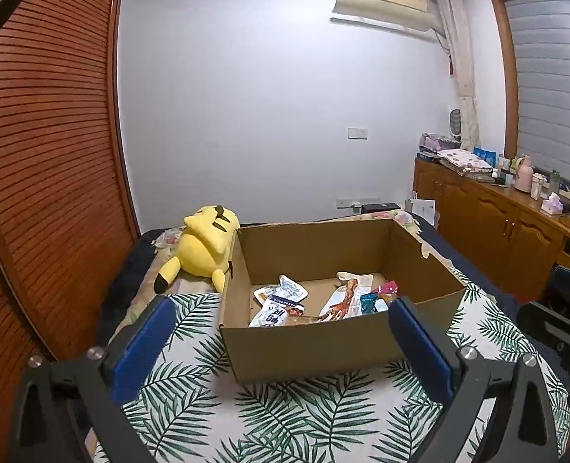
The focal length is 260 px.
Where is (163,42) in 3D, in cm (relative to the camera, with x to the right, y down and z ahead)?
(-95.8, -148.1, 142.2)

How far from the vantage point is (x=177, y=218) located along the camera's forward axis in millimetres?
2100

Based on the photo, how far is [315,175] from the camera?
2.064m

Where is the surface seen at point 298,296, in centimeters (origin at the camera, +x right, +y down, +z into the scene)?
(2.4, 11.9, 45.3)

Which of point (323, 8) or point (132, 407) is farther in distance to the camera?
point (323, 8)

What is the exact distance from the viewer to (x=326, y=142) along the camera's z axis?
194.8 centimetres

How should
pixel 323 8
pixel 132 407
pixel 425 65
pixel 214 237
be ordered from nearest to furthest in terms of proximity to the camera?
pixel 132 407 → pixel 214 237 → pixel 323 8 → pixel 425 65

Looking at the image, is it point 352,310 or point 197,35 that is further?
point 197,35

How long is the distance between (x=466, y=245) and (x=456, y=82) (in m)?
1.499

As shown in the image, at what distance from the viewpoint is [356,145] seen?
1.977 meters

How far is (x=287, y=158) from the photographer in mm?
1977

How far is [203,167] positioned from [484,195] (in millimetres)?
2076

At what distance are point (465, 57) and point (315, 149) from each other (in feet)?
5.167

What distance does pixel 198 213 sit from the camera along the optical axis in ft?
3.349

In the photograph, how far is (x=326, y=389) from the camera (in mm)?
283

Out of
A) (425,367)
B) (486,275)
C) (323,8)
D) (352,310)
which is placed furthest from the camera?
(323,8)

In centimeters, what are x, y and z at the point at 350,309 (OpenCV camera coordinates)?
(10.9, 13.0, 40.1)

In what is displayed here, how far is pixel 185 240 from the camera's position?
908mm

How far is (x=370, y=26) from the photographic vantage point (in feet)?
4.972

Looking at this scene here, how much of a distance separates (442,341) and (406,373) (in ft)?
0.959

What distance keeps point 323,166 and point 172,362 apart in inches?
75.91

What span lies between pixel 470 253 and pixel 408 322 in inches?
73.06
